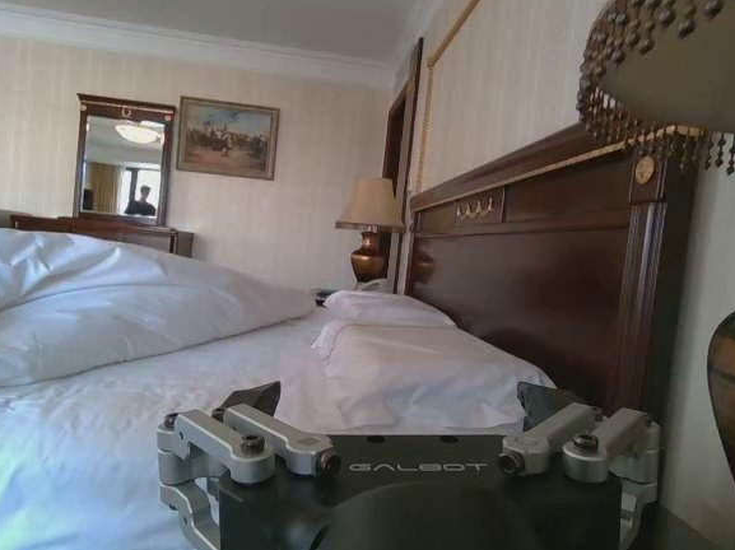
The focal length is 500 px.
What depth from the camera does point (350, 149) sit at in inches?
167.03

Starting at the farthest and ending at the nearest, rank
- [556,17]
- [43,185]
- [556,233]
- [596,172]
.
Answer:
[43,185]
[556,17]
[556,233]
[596,172]

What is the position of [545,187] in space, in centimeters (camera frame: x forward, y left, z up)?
(118.7, -42.7, 20.9)

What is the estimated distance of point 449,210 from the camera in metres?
1.982

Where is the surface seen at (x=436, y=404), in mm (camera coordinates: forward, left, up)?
(869, -120, -226)

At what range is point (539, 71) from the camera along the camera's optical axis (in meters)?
1.359

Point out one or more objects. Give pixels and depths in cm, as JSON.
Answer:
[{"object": "dark headboard", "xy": [549, 275], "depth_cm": 112.7}]

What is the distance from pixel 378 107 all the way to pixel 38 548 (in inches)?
158.11

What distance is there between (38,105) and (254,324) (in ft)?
11.641

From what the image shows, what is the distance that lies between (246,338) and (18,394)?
724 mm

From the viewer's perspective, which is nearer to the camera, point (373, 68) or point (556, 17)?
point (556, 17)

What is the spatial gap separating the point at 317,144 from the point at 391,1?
1.348m

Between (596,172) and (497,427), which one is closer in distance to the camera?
(497,427)

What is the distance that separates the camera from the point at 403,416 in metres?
0.849

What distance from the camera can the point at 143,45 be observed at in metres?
3.991

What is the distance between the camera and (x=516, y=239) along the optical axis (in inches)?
52.03

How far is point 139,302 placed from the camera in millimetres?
1168

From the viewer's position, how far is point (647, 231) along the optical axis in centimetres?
76.7
